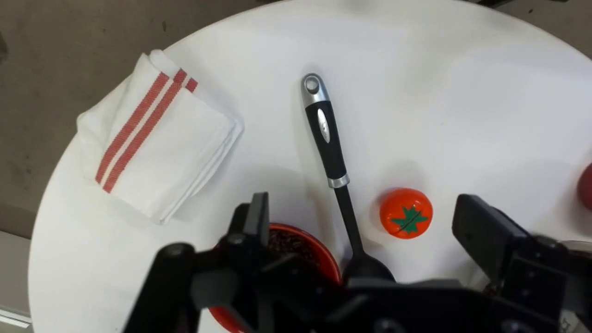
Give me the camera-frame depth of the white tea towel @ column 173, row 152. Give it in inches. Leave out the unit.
14.5
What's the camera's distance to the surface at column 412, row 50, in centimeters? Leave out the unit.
37.4
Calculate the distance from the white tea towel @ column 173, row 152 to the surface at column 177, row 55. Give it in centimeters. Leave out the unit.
11.4
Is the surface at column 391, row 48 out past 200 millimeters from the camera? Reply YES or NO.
YES
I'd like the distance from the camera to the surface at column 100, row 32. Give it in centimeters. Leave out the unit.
112.2
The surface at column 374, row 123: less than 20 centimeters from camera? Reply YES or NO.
NO
